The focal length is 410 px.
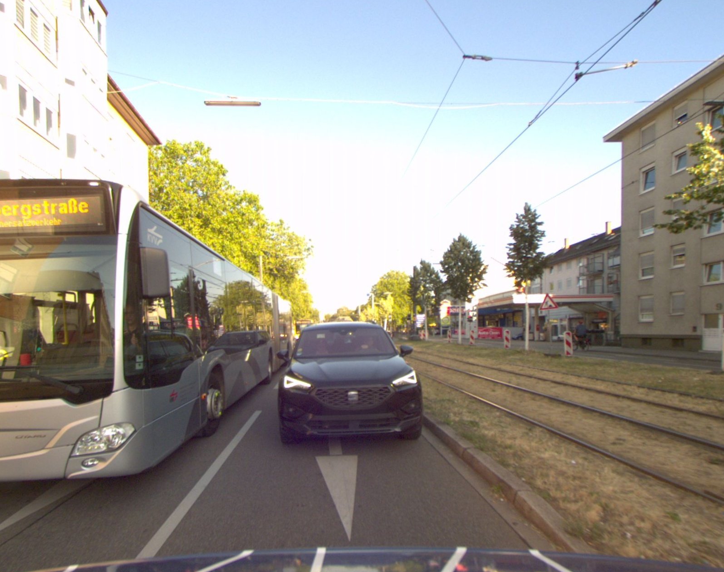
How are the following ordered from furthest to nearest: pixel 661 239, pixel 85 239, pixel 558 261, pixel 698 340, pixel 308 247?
pixel 558 261 > pixel 308 247 > pixel 661 239 > pixel 698 340 > pixel 85 239

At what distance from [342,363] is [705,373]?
11.9 metres

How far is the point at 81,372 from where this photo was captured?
3.23 metres

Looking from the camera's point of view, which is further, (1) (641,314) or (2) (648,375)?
(1) (641,314)

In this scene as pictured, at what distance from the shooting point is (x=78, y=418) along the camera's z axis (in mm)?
3007

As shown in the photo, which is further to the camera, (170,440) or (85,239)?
(170,440)

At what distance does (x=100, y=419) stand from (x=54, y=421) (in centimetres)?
40

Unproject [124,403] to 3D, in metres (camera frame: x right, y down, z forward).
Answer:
(-2.09, 1.02, 3.31)

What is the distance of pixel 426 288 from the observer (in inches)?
1585

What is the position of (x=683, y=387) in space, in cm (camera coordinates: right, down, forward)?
(734, 243, 1017)

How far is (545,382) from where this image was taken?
36.9 feet

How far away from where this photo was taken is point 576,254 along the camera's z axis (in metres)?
62.8

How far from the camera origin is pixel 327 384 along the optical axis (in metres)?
4.80

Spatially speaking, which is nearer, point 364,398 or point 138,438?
point 138,438

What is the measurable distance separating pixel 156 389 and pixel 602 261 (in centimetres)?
6212

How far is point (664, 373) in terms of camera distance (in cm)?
1256

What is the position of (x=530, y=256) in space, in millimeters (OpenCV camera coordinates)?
(8075, -1294, 21731)

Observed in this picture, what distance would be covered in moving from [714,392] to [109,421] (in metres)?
11.4

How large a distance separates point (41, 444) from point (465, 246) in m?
30.7

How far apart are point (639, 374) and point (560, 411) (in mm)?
6694

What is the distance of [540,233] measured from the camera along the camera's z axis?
2144cm

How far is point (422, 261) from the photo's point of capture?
41674 millimetres

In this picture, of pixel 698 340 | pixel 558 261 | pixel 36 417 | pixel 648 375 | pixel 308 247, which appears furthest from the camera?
pixel 558 261
